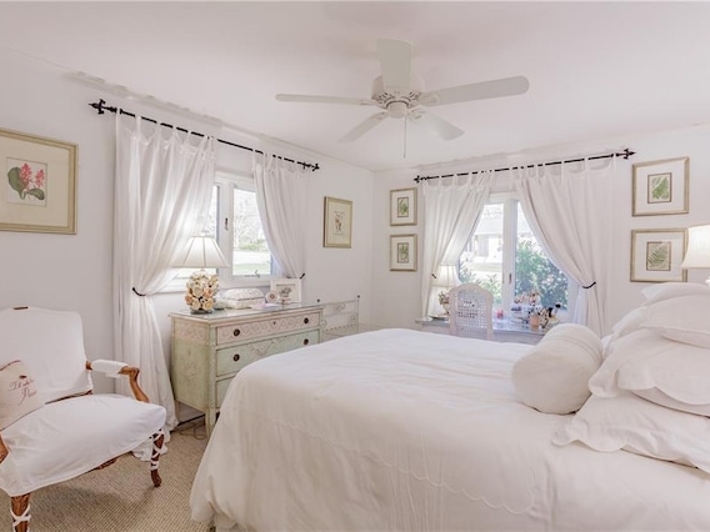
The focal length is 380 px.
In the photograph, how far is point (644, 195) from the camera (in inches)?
135

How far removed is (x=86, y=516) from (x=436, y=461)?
6.32 feet

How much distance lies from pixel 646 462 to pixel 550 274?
319cm

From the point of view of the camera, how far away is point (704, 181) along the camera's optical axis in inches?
126

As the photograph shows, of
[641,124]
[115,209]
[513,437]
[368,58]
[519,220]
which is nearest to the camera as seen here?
[513,437]

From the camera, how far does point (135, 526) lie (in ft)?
6.27

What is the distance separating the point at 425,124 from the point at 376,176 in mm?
2783

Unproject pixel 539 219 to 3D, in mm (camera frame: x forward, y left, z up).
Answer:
(3833, -1874, 477)

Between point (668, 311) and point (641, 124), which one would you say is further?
point (641, 124)

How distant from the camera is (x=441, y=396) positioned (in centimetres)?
151

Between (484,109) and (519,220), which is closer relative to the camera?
(484,109)

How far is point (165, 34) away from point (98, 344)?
2042 millimetres

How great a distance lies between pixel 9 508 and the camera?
6.61 ft

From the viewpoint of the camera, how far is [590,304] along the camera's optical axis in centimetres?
356

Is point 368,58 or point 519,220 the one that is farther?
point 519,220

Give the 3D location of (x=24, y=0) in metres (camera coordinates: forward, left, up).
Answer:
(1.77, 1.55, 1.24)

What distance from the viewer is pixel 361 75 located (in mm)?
2378

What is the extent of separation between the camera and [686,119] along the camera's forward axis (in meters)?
3.05

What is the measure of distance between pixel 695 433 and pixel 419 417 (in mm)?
778

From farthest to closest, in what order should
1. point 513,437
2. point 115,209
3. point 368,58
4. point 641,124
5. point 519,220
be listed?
point 519,220, point 641,124, point 115,209, point 368,58, point 513,437

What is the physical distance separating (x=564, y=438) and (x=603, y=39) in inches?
79.4

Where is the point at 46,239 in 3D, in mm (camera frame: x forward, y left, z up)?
(2405, 1955, 171)

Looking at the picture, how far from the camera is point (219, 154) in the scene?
10.9ft
